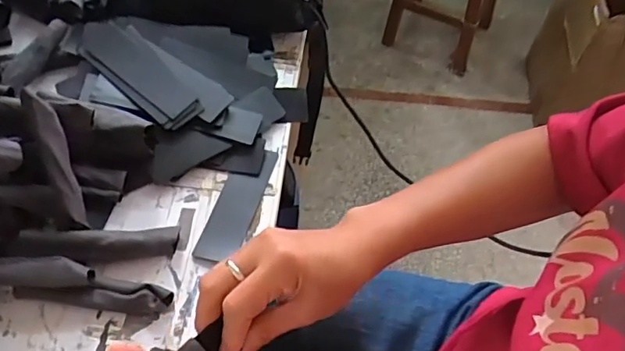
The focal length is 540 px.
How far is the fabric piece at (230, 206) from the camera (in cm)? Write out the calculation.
Edge pixels: (266, 151), (214, 262)
Actual size ~ 13.4 cm
Size in the image = sqrt((266 - 214)**2 + (262 - 151)**2) = 123 px
Distance from the camera = focal length * actual size / size in the image = 540 * 13.4 / 123 = 58.8 cm
